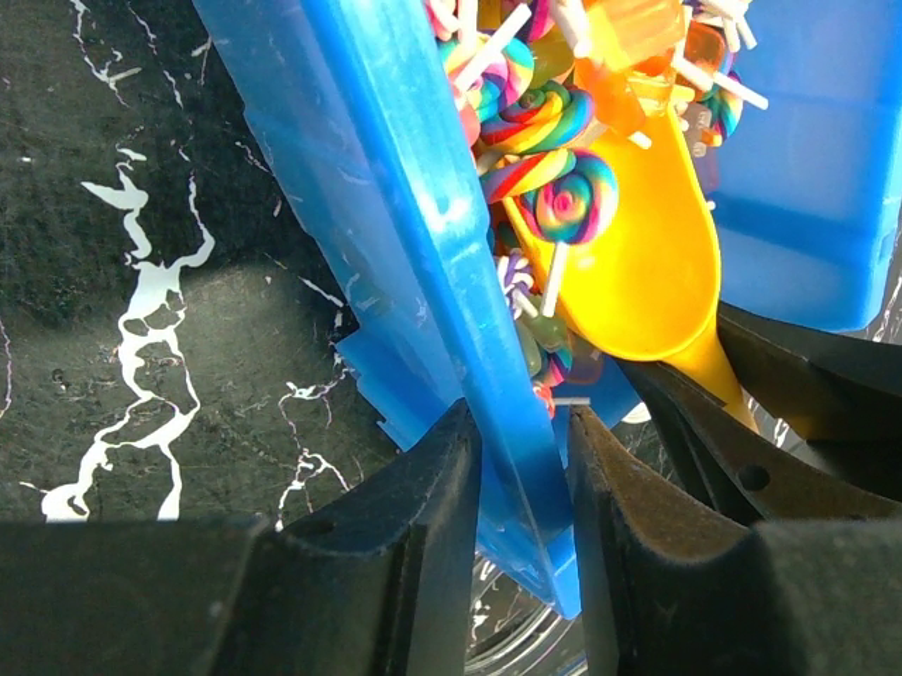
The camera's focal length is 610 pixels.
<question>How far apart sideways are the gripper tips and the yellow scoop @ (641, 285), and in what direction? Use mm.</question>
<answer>Should be 39 millimeters right.</answer>
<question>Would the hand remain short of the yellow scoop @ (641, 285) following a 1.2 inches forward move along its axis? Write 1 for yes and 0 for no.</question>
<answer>1</answer>
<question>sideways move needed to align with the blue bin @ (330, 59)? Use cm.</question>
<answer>I'd say 2.1 centimeters left.</answer>
